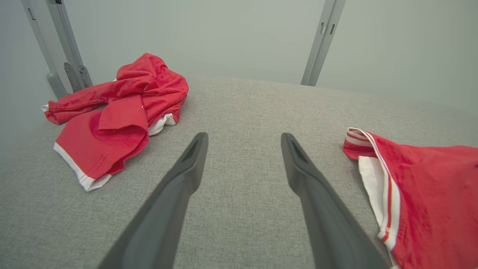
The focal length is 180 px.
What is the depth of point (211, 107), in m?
0.311
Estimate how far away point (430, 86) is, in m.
0.819
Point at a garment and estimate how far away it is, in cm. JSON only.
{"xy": [105, 133], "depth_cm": 21.4}
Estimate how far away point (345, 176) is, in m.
0.222
